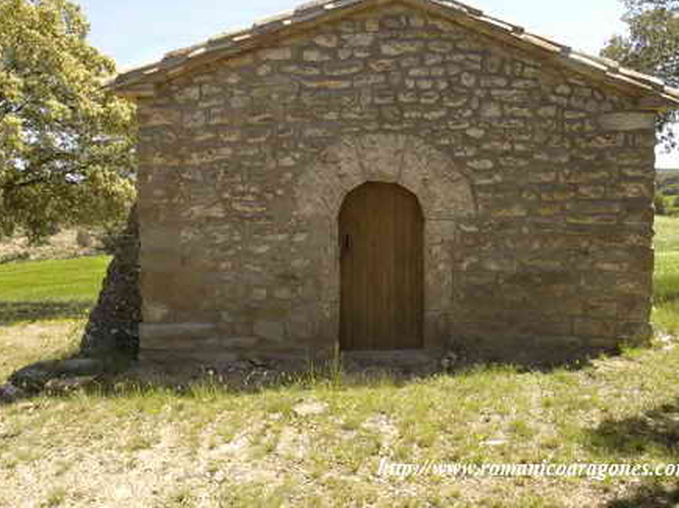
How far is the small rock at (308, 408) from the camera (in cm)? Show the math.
Edge pixels: (293, 410), (327, 406)
Physical size ≈ 32.2 cm
Apparent size = √((327 − 293)² + (410 − 406)²) = 34 px
Focal length ≈ 550 px
Depth = focal length × physical size ÷ apparent size = 550 × 32.2 ÷ 34 = 520.9 cm
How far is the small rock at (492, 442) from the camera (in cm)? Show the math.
Edge pixels: (481, 444), (507, 441)
Physical size ≈ 20.2 cm
Apparent size = √((507 − 481)² + (444 − 441)²) = 26 px
Depth = focal length × physical size ÷ apparent size = 550 × 20.2 ÷ 26 = 427.3 cm
